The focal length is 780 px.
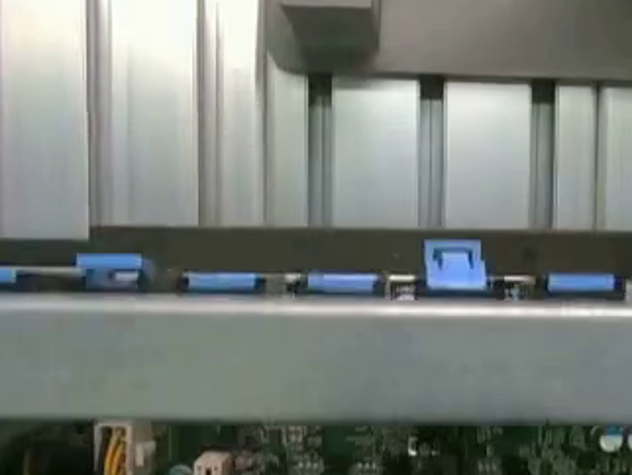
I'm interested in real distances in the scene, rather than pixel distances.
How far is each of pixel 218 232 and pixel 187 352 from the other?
0.527ft

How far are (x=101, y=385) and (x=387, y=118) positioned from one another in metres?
0.187

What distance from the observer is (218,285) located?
13.4cm

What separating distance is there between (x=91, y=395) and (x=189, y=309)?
19 mm

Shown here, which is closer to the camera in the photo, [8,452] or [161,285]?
[161,285]

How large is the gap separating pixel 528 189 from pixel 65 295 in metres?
0.187

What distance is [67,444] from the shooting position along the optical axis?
0.779ft

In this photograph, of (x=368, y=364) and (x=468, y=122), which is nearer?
(x=368, y=364)

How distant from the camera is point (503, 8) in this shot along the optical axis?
0.271 meters

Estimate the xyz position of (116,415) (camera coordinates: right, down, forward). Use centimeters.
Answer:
(-2.8, 2.6, 11.3)

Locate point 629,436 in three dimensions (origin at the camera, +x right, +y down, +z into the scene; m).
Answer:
(0.103, 0.065, 0.239)

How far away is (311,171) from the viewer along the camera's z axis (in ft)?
0.928

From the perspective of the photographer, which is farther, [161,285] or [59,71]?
[59,71]

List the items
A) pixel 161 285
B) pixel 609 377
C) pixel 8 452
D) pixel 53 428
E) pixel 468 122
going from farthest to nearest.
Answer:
1. pixel 468 122
2. pixel 53 428
3. pixel 8 452
4. pixel 161 285
5. pixel 609 377

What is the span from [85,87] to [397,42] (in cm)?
11.1

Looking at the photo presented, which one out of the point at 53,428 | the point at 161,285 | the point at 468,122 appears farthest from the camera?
the point at 468,122

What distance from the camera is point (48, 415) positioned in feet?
0.375

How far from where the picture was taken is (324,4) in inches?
9.42

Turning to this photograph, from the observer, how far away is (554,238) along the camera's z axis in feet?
0.837

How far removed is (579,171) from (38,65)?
19.5 centimetres

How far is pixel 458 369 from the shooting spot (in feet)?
0.351

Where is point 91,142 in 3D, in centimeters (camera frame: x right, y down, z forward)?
(-7.8, -3.3, 28.9)

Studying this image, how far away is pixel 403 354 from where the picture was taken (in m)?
0.108
